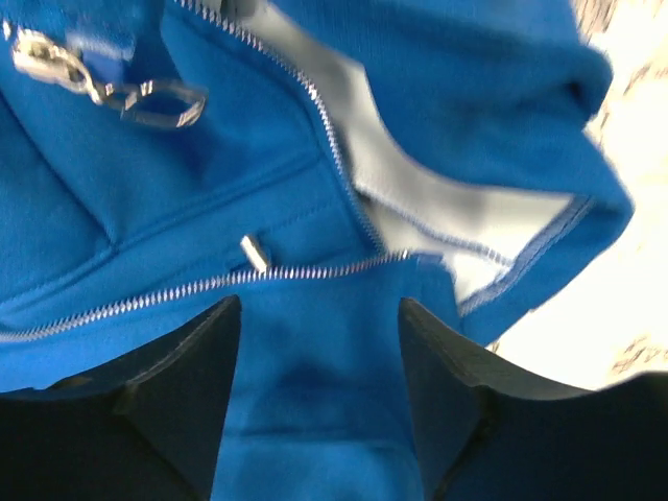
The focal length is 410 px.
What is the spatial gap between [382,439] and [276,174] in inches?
4.70

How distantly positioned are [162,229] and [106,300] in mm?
35

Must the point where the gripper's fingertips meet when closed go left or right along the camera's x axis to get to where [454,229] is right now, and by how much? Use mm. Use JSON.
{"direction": "right", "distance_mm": 59}

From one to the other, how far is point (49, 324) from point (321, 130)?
5.22 inches

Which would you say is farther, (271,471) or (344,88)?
(344,88)

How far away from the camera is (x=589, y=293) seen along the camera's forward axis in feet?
0.560

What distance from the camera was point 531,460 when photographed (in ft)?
0.183

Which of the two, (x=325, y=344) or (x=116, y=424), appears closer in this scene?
(x=116, y=424)

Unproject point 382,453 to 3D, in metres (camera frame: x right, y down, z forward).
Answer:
(0.018, 0.078, 0.161)

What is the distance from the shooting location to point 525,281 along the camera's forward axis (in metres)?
0.173

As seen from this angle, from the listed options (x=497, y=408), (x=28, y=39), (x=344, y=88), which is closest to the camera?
(x=497, y=408)

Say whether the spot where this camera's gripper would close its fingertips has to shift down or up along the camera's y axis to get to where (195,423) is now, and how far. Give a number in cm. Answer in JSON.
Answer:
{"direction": "down", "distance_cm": 2.3}

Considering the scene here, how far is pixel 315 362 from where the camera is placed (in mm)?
170

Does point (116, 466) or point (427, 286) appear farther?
point (427, 286)

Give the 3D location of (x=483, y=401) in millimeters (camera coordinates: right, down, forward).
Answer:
(23, 23, 65)

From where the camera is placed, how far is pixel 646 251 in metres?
0.162

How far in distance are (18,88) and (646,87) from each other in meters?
0.237

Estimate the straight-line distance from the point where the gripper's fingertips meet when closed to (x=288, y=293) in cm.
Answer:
2.7

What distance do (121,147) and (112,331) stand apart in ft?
0.241

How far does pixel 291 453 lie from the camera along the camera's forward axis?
0.161 meters

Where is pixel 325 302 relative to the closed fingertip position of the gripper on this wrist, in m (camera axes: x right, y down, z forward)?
(0.002, 0.001, 0.024)

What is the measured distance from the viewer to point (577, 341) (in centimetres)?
17.4

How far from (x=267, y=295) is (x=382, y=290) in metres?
0.049

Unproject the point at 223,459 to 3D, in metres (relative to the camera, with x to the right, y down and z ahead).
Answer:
(-0.045, 0.081, 0.160)

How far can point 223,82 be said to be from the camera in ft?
0.543

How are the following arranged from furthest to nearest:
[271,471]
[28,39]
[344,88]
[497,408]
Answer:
[344,88] > [271,471] > [28,39] > [497,408]

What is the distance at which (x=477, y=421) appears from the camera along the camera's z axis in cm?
6.8
